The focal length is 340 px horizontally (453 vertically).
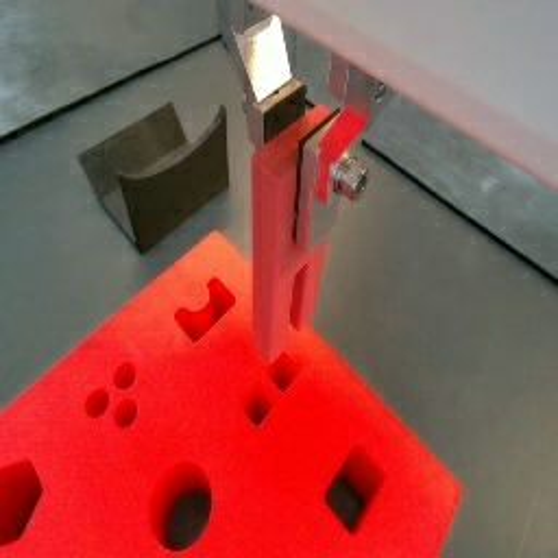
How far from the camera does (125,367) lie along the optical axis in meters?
0.232

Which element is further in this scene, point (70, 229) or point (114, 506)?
point (70, 229)

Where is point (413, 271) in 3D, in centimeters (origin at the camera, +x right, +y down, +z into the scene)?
(14.4, -0.8, 34.9)

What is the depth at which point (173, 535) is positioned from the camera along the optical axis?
22.4 centimetres

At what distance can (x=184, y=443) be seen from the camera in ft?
0.679

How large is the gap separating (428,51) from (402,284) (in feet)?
0.982

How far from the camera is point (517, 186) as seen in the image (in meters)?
0.364

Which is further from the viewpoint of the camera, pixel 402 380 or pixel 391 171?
pixel 391 171

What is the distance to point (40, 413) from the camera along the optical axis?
8.30 inches

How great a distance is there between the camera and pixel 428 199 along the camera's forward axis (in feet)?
1.328

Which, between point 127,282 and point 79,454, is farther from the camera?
point 127,282

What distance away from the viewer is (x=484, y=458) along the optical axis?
262mm

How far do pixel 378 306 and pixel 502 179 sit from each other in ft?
0.615

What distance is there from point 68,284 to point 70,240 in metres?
0.044

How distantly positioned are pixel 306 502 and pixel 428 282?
0.734 feet

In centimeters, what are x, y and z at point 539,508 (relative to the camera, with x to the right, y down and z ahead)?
(19.5, 12.5, 24.7)

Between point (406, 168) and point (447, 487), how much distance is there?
300 millimetres

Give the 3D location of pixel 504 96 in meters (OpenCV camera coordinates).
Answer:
(0.039, -0.023, 0.057)

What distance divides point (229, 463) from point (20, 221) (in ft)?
1.018

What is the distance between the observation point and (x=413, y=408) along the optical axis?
0.279 metres

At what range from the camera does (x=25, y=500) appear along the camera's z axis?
8.31 inches

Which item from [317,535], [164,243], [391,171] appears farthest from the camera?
[391,171]

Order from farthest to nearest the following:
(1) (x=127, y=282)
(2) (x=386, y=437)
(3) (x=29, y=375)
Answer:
(1) (x=127, y=282) > (3) (x=29, y=375) > (2) (x=386, y=437)
